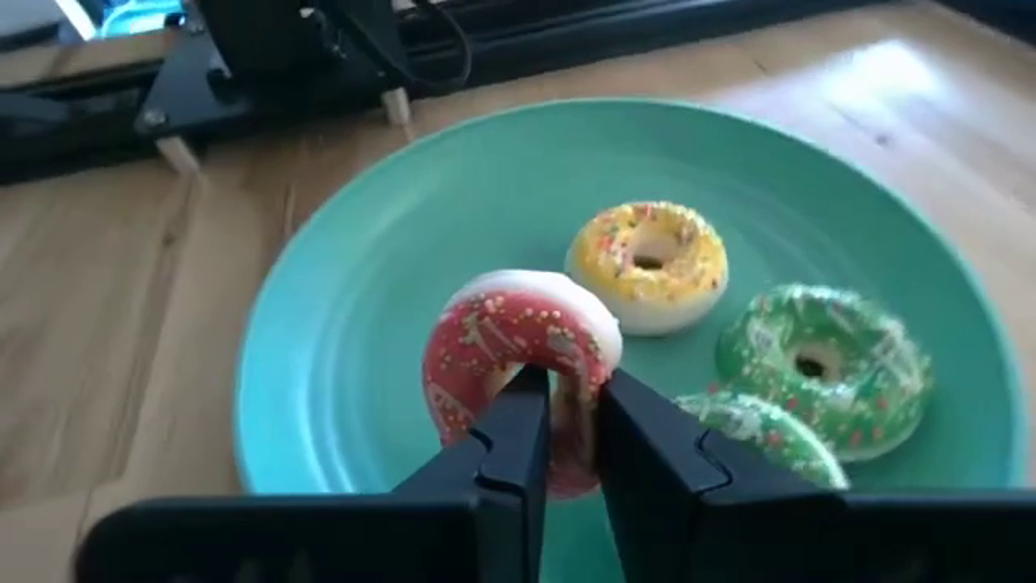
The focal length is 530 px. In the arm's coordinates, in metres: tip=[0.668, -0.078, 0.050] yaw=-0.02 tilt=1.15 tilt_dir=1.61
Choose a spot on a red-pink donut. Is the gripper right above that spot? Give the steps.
Red-pink donut: at (484, 365)
Where the gripper would land: (579, 384)
Offset right in the picture: about -0.017 m
Offset up in the picture: about -0.003 m
Picture right, in the arm's axes = (cos(yaw), sin(yaw)) = (cos(-0.02), sin(-0.02)) = (1.000, -0.020)
Picture up, in the arm's axes = (-sin(yaw), cos(yaw)) = (0.020, 1.000)
Move = offset right * picture right + offset up * picture up = -0.017 * (1.000, -0.020) + (-0.003) * (0.020, 1.000) = (-0.017, -0.003) m
New position = tip + move = (0.668, -0.078) + (-0.017, -0.003) = (0.651, -0.081) m
Distance to move = sqrt((-0.017)^2 + (-0.003)^2) = 0.017 m
Lined up (within 0.02 m)? 0.017 < 0.02, so yes
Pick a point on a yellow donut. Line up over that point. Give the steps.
Yellow donut: at (649, 266)
Where the gripper would land: (579, 384)
Offset right in the picture: about 0.024 m
Offset up in the picture: about 0.055 m
Picture right, in the arm's axes = (cos(yaw), sin(yaw)) = (cos(-0.02), sin(-0.02)) = (1.000, -0.020)
Picture up, in the arm's axes = (-sin(yaw), cos(yaw)) = (0.020, 1.000)
Move = offset right * picture right + offset up * picture up = 0.024 * (1.000, -0.020) + 0.055 * (0.020, 1.000) = (0.025, 0.055) m
New position = tip + move = (0.668, -0.078) + (0.025, 0.055) = (0.693, -0.023) m
Distance to move = sqrt(0.025^2 + 0.055^2) = 0.060 m
Lined up before moving (within 0.02 m)? 0.060 >= 0.02, so no
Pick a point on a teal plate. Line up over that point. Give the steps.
Teal plate: at (324, 324)
Where the gripper would land: (579, 384)
Offset right in the picture: about -0.076 m
Offset up in the picture: about 0.042 m
Picture right, in the arm's axes = (cos(yaw), sin(yaw)) = (cos(-0.02), sin(-0.02)) = (1.000, -0.020)
Picture up, in the arm's axes = (-sin(yaw), cos(yaw)) = (0.020, 1.000)
Move = offset right * picture right + offset up * picture up = -0.076 * (1.000, -0.020) + 0.042 * (0.020, 1.000) = (-0.075, 0.044) m
New position = tip + move = (0.668, -0.078) + (-0.075, 0.044) = (0.593, -0.034) m
Distance to move = sqrt((-0.075)^2 + 0.044^2) = 0.087 m
Lined up before moving (within 0.02 m)? 0.087 >= 0.02, so no
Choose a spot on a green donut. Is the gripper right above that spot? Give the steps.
Green donut: at (818, 365)
Where the gripper would land: (579, 384)
Offset right in the picture: about 0.061 m
Offset up in the picture: about 0.018 m
Picture right, in the arm's axes = (cos(yaw), sin(yaw)) = (cos(-0.02), sin(-0.02)) = (1.000, -0.020)
Picture up, in the arm's axes = (-sin(yaw), cos(yaw)) = (0.020, 1.000)
Move = offset right * picture right + offset up * picture up = 0.061 * (1.000, -0.020) + 0.018 * (0.020, 1.000) = (0.061, 0.017) m
New position = tip + move = (0.668, -0.078) + (0.061, 0.017) = (0.729, -0.061) m
Distance to move = sqrt(0.061^2 + 0.017^2) = 0.063 m
Lined up (within 0.02 m)? 0.063 >= 0.02, so no
